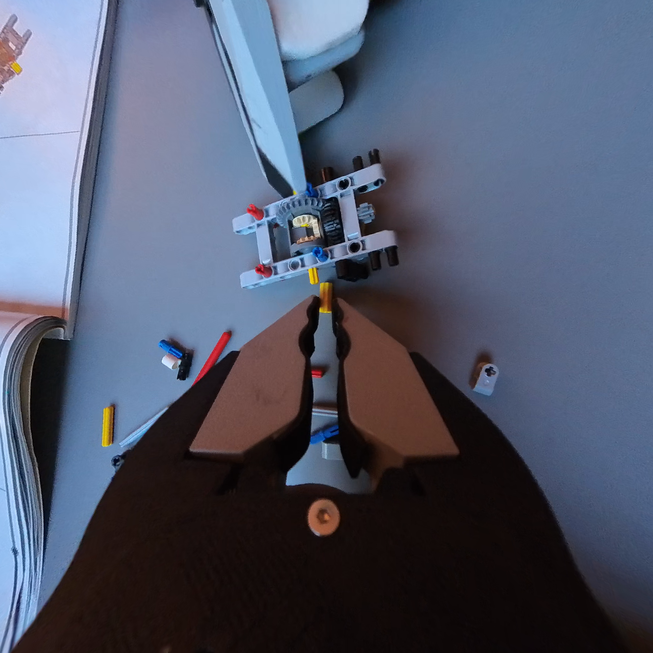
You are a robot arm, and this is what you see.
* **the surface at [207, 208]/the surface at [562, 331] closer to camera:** surface at [562, 331]
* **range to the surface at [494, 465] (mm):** 62
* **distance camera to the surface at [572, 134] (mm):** 141
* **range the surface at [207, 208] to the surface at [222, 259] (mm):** 35
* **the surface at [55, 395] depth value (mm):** 179
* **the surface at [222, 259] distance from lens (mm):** 168
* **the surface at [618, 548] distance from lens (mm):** 124
